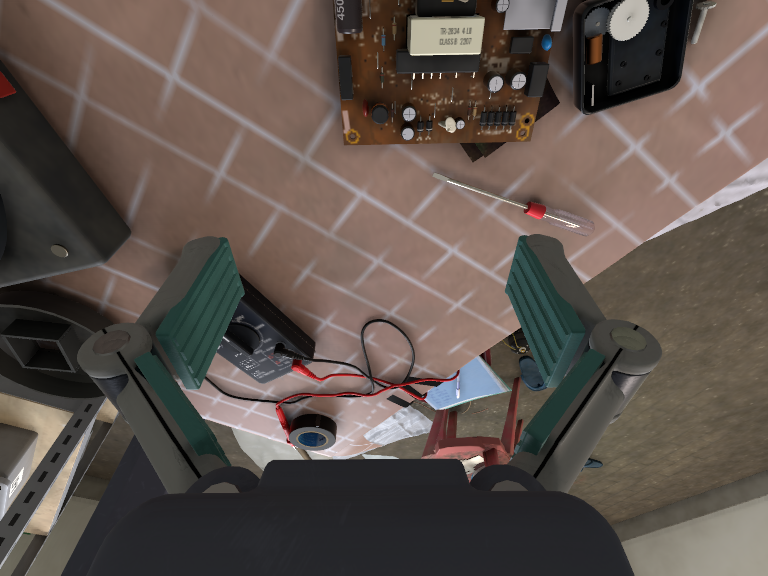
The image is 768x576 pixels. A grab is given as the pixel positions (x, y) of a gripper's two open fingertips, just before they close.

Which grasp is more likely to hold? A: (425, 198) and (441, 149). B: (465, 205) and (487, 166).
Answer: B

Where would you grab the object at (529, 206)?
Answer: [[478, 205], [496, 175]]

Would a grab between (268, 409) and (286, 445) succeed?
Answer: No

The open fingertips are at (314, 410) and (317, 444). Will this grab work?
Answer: Yes

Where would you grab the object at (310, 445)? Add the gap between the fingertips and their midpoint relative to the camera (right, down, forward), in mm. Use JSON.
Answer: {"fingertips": [[295, 412], [344, 434]], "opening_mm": 75, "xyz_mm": [-79, 169, 478]}

